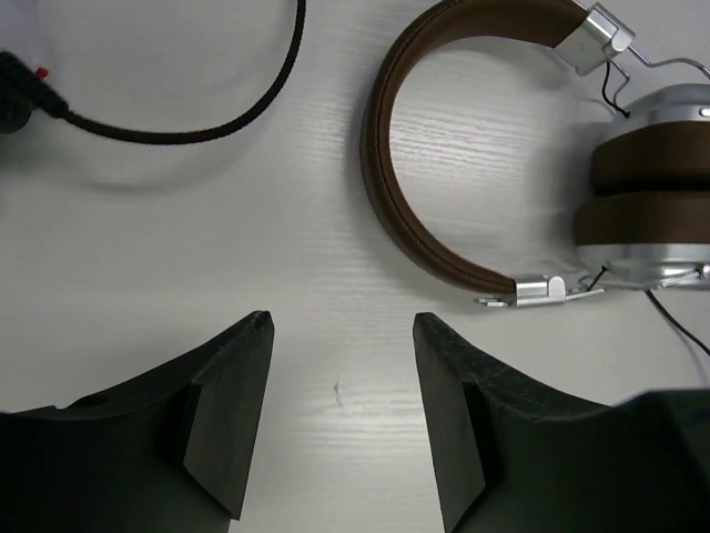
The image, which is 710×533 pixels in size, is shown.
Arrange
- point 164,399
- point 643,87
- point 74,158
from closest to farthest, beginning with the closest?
point 164,399 < point 74,158 < point 643,87

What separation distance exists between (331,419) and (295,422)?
0.019 meters

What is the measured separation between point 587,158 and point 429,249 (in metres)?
0.124

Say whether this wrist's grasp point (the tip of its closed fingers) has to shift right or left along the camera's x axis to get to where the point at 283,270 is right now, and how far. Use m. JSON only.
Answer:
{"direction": "left", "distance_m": 0.032}

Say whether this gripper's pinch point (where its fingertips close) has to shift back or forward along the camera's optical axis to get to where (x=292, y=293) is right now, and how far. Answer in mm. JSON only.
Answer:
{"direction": "forward", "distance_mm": 76}

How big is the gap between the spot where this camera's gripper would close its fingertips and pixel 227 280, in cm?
9.2

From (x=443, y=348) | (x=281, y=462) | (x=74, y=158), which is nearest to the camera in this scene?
(x=443, y=348)

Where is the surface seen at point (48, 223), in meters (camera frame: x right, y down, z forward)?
(-0.144, -0.023, 0.200)

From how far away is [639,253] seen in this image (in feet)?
0.659

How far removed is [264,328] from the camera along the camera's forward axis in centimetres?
13.9

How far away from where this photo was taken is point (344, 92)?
0.221 metres

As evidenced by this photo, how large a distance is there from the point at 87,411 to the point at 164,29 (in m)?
0.198

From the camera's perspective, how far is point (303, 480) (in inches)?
9.30

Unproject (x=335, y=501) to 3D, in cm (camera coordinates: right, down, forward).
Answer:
(-1.3, 12.8, 24.1)

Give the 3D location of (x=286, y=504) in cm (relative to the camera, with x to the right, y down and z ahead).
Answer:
(-3.9, 12.7, 23.6)

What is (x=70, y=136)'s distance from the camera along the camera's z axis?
198mm

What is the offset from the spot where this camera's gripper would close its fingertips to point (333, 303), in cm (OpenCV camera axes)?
(-0.7, 0.0, 8.0)

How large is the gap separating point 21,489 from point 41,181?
0.648ft

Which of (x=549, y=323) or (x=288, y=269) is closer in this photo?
(x=288, y=269)

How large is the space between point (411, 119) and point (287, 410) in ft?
0.549

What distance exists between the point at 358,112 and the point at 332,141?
0.021 m

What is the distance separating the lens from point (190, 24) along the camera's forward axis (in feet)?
0.668

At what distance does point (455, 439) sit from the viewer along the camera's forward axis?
0.090m

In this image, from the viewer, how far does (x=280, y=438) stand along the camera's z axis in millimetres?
231

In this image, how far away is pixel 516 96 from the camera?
9.42 inches

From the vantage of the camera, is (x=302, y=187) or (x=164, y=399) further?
(x=302, y=187)

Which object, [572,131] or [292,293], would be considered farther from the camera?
[572,131]
